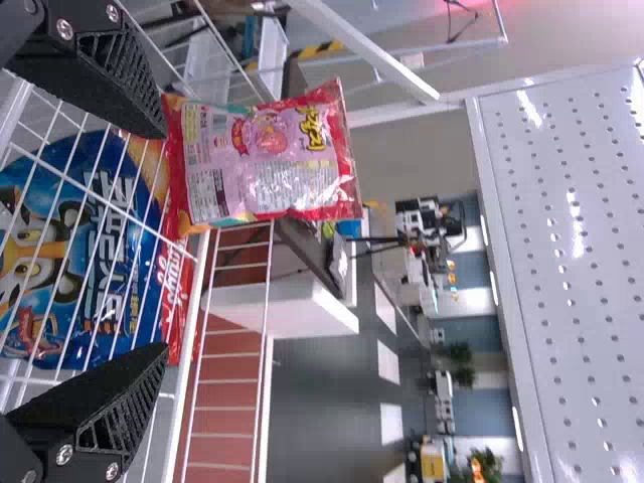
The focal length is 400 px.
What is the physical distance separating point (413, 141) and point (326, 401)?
103.80 inches

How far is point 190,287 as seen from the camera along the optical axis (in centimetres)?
48.6

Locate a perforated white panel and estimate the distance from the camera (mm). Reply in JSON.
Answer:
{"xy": [574, 272], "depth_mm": 358}

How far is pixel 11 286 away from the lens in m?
0.41

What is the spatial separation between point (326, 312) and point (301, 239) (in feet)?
2.49

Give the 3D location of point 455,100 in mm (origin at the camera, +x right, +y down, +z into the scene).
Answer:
(156, -168, 477)

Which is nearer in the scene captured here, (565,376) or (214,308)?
(565,376)

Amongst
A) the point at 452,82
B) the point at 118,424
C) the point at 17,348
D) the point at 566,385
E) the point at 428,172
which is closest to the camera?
the point at 118,424

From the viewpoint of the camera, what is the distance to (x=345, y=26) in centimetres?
40.4

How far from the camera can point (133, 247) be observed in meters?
0.43

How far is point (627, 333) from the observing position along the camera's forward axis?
1.069 ft

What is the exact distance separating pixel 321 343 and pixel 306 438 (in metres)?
0.83

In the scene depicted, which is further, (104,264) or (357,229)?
(357,229)

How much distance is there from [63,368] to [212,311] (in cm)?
167.1

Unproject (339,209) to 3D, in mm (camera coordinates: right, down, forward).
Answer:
(16, -36, 485)

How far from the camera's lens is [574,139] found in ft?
1.34

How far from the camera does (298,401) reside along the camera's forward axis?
3.18 m

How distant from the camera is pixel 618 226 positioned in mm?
361
